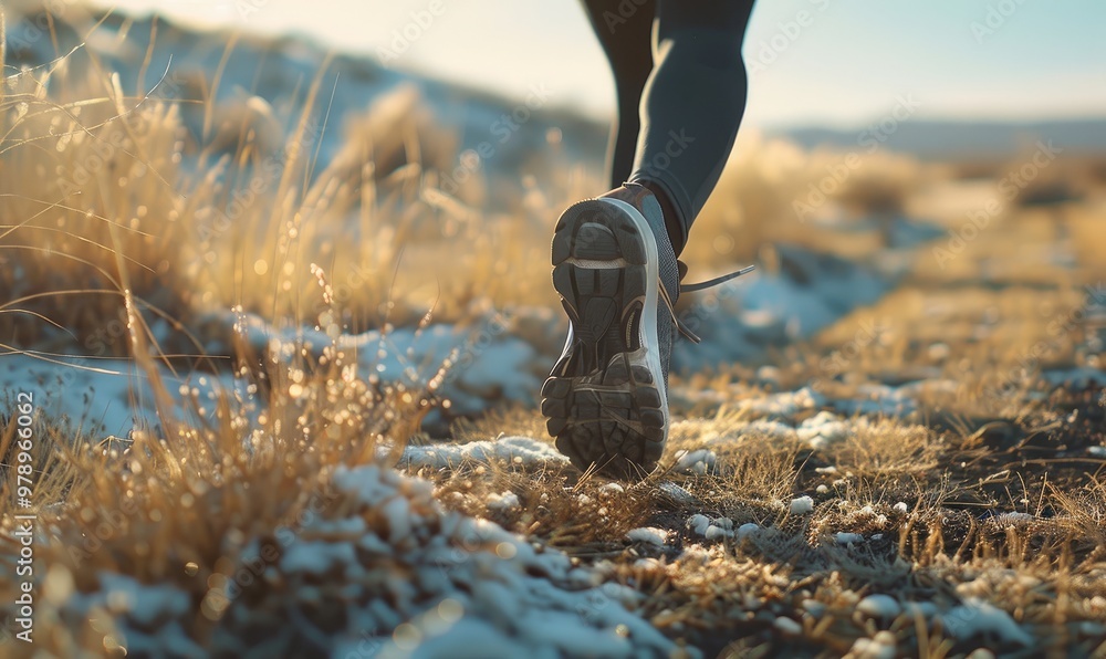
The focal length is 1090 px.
### Out of the surface at x=486, y=385 and the white midsole at x=650, y=299, which is closer in?
white midsole at x=650, y=299

### What's the distance to the shoelace at x=692, y=289 from the camera position in centimeters? Just the number.
99.1

### Estimate how far from the lens the surface at x=585, y=309 is. (Unit: centimeters) Just the number.
87.4

### Depth of the surface at x=181, y=299 from the viewer in centimeters? Just the number.
125.1

### What's the as-the-crow-flies distance from the shoelace at x=692, y=289 to the white midsole at x=650, y=299 in centimeters? Just the number.
13.1

### Give me the range from the camera to the surface at x=184, y=442. (Unit: centimeters) Just the number.
75.6

